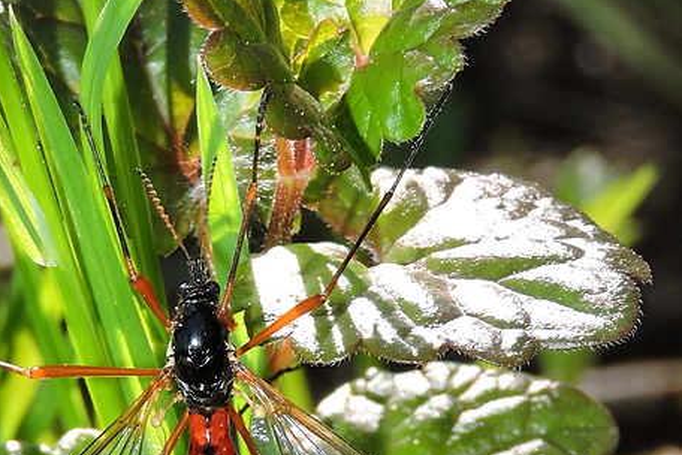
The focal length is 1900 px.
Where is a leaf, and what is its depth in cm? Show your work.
Position in the image: (452, 273)
Opposite edges: (243, 282), (646, 270)
Apparent span = √((646 − 243)² + (282 − 270)²) = 403 px
Real span ≈ 1.9 cm
Distance from the camera = focal length × real span / apparent span = 1900 × 1.9 / 403 = 9.0 cm
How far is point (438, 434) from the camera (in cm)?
10.0
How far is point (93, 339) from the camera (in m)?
0.09
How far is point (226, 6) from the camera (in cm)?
8.6
